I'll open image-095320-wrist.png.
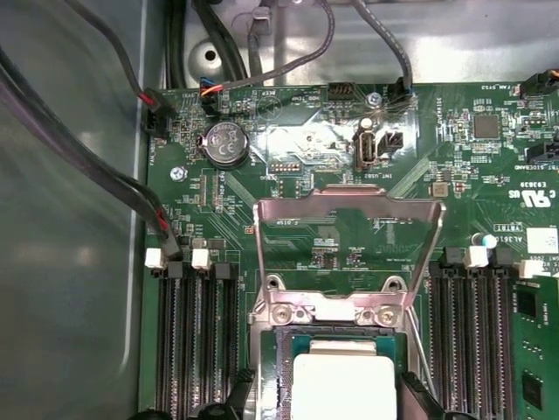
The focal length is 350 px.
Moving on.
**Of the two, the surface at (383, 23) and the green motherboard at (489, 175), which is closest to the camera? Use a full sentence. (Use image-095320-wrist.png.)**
Looking at the surface at (383, 23) and the green motherboard at (489, 175), what sits nearer the lens is the green motherboard at (489, 175).

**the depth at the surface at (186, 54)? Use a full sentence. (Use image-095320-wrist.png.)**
The surface at (186, 54) lies at roughly 0.194 metres from the camera.

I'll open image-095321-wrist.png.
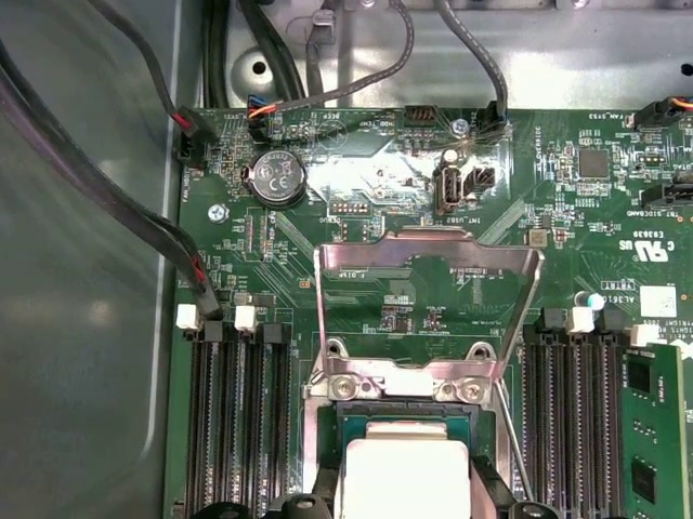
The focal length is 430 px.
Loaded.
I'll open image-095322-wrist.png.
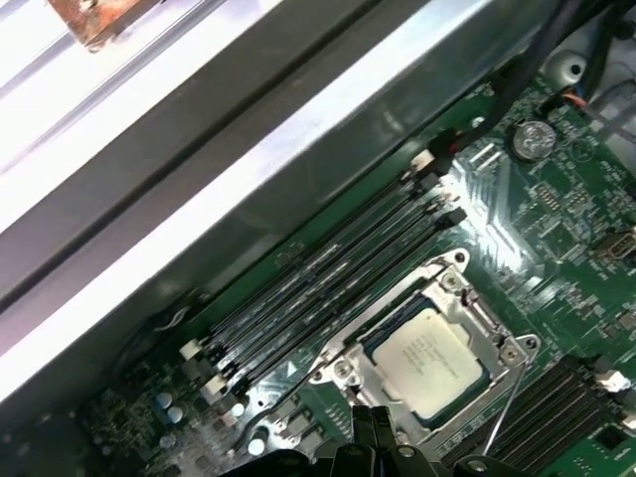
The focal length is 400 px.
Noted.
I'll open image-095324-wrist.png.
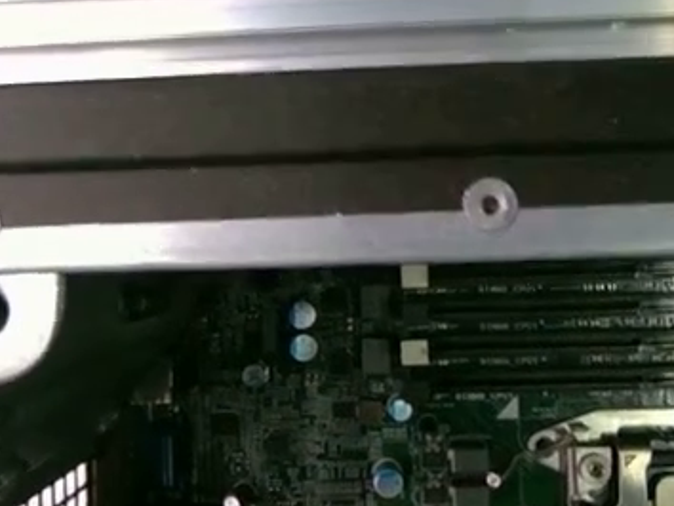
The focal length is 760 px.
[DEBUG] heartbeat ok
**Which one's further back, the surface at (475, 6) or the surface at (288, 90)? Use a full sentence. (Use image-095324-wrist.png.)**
Of the surface at (475, 6) and the surface at (288, 90), the more distant from the viewpoint is the surface at (475, 6).

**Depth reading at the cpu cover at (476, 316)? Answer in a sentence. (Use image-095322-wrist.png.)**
The camera's distance to the cpu cover at (476, 316) comes out to 0.193 metres.

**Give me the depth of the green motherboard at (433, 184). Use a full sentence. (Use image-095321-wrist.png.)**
The camera sees the green motherboard at (433, 184) at a depth of 0.168 metres.

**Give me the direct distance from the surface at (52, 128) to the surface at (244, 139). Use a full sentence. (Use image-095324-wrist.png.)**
Measured in 3D, the distance from the surface at (52, 128) to the surface at (244, 139) is 0.019 metres.

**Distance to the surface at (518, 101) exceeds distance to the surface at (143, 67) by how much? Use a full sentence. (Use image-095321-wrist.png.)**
From the viewpoint, the surface at (518, 101) is farther than the surface at (143, 67) by approximately 0.038 metres.

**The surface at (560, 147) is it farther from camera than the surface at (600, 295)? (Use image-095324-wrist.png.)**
No.

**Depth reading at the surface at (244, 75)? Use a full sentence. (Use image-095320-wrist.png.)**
Seen from the camera, the surface at (244, 75) lies at a depth of 0.186 metres.

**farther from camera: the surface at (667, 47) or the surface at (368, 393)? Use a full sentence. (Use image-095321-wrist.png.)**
Of the surface at (667, 47) and the surface at (368, 393), the one sitting further away is the surface at (667, 47).

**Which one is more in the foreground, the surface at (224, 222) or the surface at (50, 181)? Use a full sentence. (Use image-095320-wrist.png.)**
Between the surface at (224, 222) and the surface at (50, 181), the one that comes first in depth is the surface at (50, 181).

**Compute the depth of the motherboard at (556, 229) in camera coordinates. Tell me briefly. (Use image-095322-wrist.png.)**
The scene depth at the motherboard at (556, 229) is 0.200 metres.

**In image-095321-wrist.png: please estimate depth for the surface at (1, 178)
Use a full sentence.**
From the look of it, the surface at (1, 178) is 0.090 metres from the camera.

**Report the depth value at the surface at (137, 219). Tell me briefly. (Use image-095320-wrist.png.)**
The depth of the surface at (137, 219) is 0.164 metres.

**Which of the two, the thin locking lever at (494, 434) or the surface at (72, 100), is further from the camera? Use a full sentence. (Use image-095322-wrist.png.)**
For the thin locking lever at (494, 434) versus the surface at (72, 100), the deeper object is the surface at (72, 100).

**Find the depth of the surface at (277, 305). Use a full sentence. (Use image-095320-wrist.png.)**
The camera sees the surface at (277, 305) at a depth of 0.156 metres.

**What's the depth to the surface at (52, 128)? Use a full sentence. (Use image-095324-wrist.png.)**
The camera sees the surface at (52, 128) at a depth of 0.073 metres.

